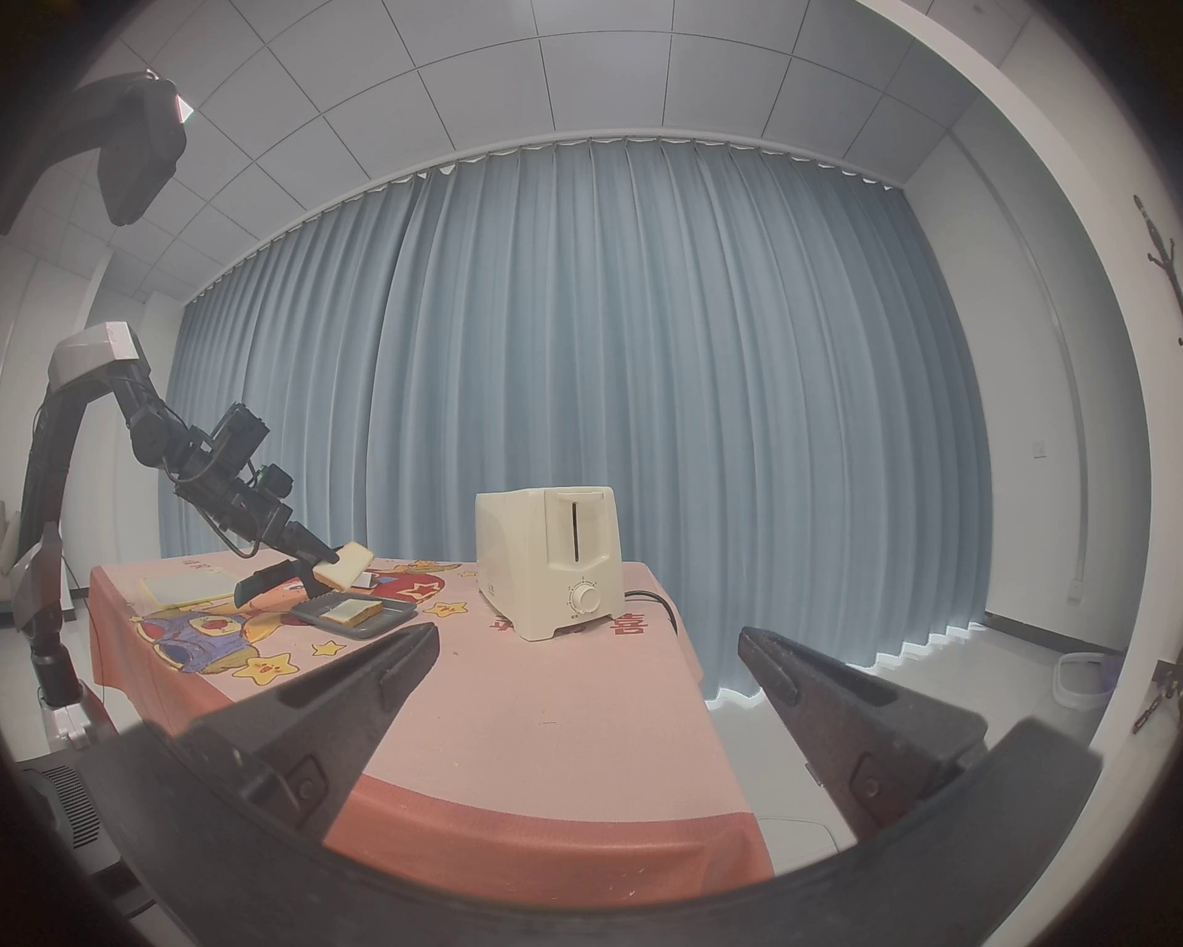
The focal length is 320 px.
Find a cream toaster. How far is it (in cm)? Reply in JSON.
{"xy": [549, 578], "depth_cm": 32.2}
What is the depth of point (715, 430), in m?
1.177
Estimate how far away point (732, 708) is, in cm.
101.1
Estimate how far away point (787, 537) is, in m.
1.126
